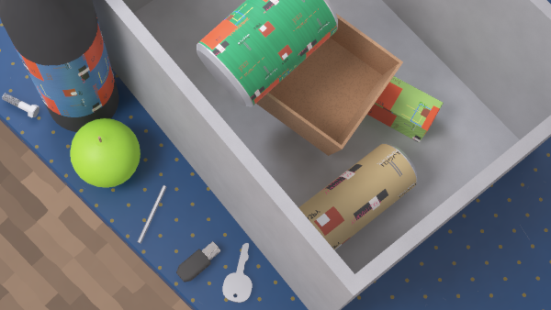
1. depth of the key at pixel <238, 281>
[inches] Round it. Don't use digits.
twenty-eight inches
2. distance the key at pixel <238, 281> and the can at pixel <361, 193>
[inches] Round it. Don't use digits.
six inches
3. What is the distance between the camera and the bin at pixel <332, 88> in inches? Round it. Don't use digits.
twenty-nine inches
